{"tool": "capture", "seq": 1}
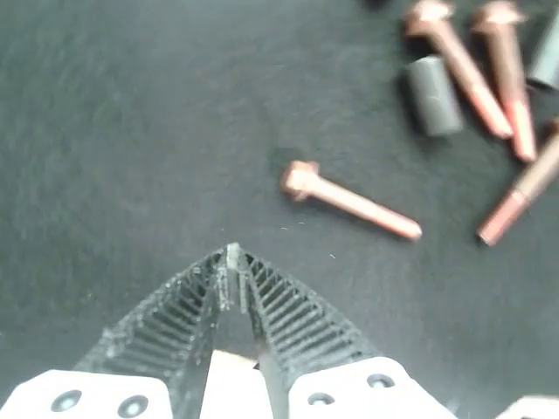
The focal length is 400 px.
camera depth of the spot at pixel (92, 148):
18.2 centimetres
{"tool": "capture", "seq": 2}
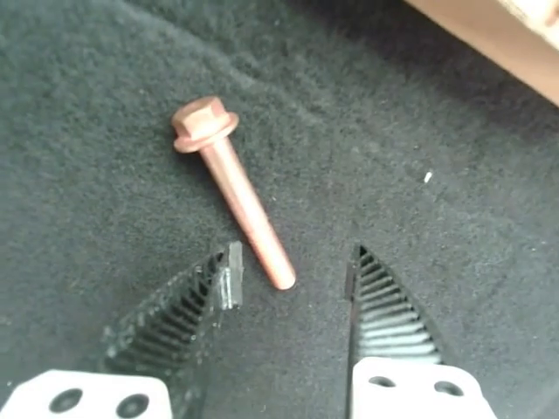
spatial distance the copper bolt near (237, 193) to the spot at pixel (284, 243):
2.8 centimetres
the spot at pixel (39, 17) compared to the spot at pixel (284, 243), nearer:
the spot at pixel (39, 17)
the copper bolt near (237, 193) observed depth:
11.9 centimetres
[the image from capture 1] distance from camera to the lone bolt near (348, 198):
19.0 centimetres
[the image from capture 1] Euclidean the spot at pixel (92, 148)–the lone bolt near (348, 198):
12.2 centimetres
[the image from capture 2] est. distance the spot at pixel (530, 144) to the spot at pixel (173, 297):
13.0 centimetres
